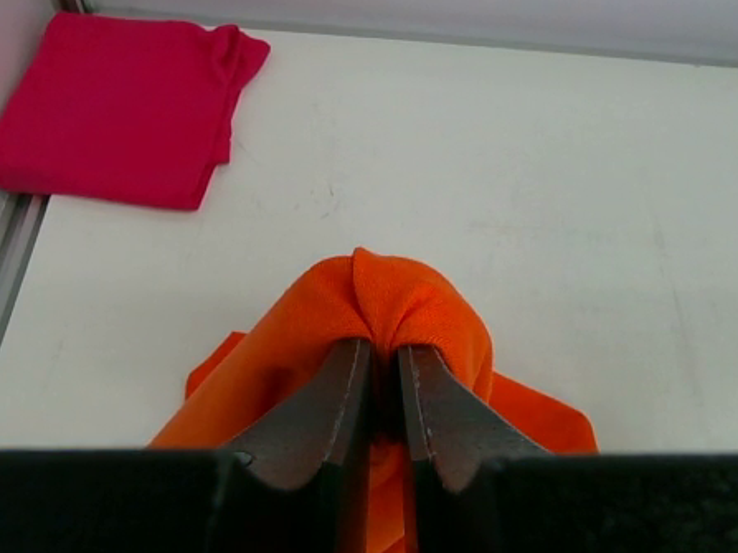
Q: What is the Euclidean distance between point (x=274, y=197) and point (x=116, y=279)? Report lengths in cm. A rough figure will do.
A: 16 centimetres
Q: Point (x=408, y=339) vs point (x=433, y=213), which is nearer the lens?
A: Point (x=408, y=339)
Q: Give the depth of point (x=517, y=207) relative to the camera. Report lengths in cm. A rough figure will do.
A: 64 centimetres
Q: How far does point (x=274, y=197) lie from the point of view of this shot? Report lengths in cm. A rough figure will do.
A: 63 centimetres
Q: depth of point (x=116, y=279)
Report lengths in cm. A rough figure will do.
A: 58 centimetres
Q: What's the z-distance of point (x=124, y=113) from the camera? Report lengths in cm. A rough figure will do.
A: 64 centimetres
